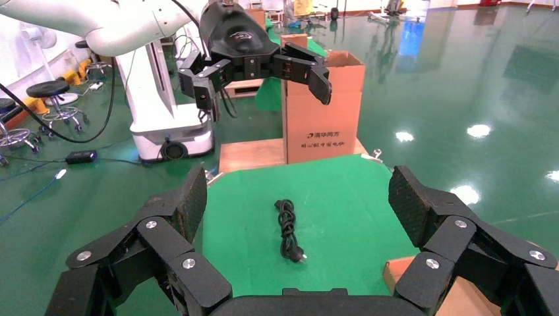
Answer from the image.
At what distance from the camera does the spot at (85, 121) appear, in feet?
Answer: Around 10.1 ft.
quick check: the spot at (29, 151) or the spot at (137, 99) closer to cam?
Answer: The spot at (137, 99).
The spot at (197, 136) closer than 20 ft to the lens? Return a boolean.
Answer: True
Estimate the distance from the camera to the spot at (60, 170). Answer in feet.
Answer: Around 7.8 ft.
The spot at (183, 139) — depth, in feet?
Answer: Around 7.8 ft.
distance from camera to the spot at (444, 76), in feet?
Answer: Around 10.5 ft.
